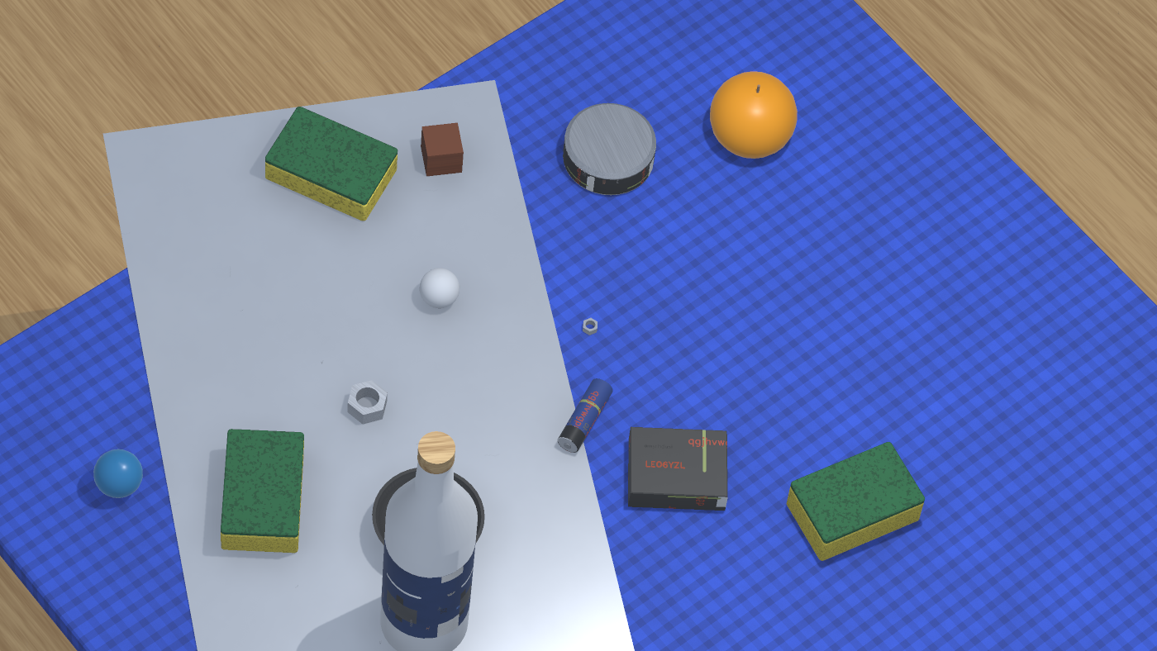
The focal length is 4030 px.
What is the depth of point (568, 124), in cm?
373.2
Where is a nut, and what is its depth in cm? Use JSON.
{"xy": [367, 392], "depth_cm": 359.1}
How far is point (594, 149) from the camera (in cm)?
371.5
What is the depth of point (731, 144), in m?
3.73
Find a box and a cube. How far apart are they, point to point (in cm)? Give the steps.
Box: pixel (678, 468), depth ≈ 355.3 cm
Cube: pixel (441, 149), depth ≈ 370.3 cm
Gap across the image ≈ 35.9 cm
Depth gap = 370.3 - 355.3 = 15.0 cm
Straight-line distance = sqrt(gap across the image^2 + depth gap^2) = sqrt(35.9^2 + 15.0^2) = 38.9 cm
